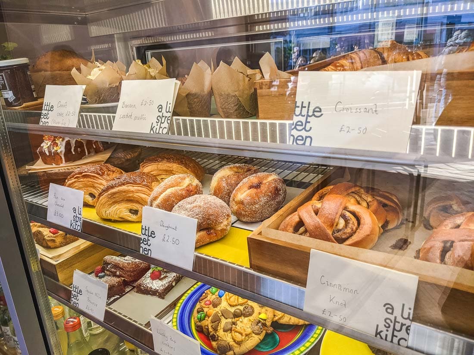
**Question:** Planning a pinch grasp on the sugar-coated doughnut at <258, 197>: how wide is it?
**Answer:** 8.5cm

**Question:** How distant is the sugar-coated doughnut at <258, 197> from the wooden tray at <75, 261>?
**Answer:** 43.7cm

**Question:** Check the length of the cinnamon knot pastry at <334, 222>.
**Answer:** 10.7cm

